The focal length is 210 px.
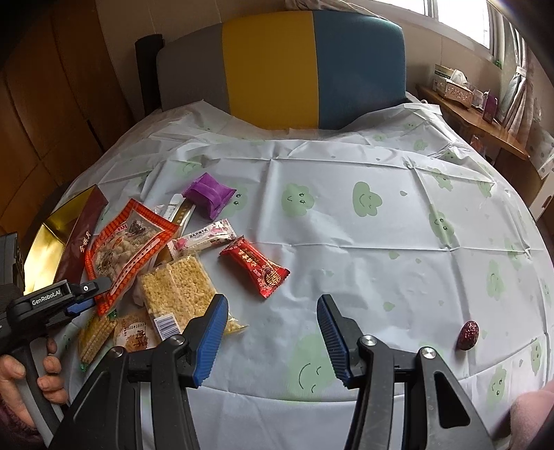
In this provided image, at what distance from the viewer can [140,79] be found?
2.623 feet

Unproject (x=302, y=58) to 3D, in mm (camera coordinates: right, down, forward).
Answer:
(102, -656, 649)

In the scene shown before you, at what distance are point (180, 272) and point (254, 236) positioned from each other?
9.8cm

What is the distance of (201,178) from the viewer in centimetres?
29.7

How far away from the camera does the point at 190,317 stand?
0.168 metres

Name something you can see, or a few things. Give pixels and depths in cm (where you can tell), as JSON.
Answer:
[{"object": "gold-lined box", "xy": [47, 238]}, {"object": "tablecloth", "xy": [346, 242], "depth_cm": 24.3}]

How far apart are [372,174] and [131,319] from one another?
393 mm

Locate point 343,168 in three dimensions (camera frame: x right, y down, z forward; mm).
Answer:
(109, -93, 331)

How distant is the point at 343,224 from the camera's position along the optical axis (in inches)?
10.28

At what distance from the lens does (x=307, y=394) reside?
0.141 meters

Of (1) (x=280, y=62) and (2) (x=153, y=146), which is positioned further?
(1) (x=280, y=62)

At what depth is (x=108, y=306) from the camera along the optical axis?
0.171 metres

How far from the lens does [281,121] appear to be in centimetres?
84.0

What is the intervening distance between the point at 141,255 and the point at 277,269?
156mm

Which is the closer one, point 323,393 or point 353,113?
point 323,393

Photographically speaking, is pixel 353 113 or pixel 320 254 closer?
pixel 320 254

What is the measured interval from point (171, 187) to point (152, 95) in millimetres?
975

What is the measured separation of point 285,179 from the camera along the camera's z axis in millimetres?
321
